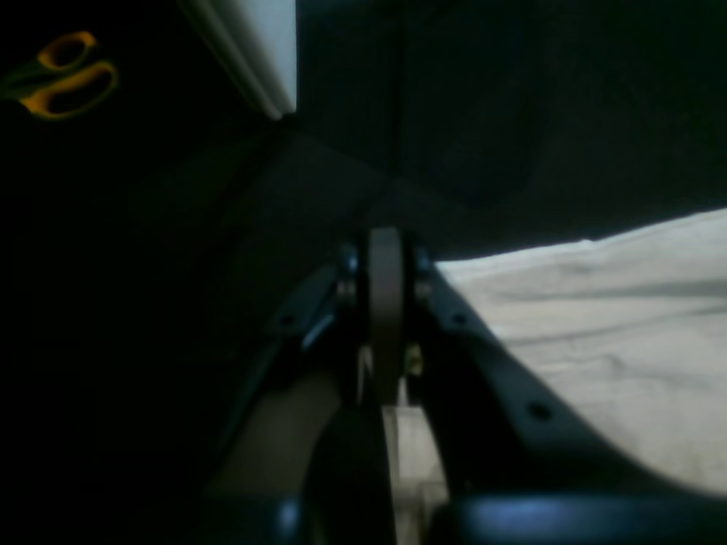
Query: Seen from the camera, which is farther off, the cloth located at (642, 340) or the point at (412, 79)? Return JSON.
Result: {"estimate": "point at (412, 79)"}
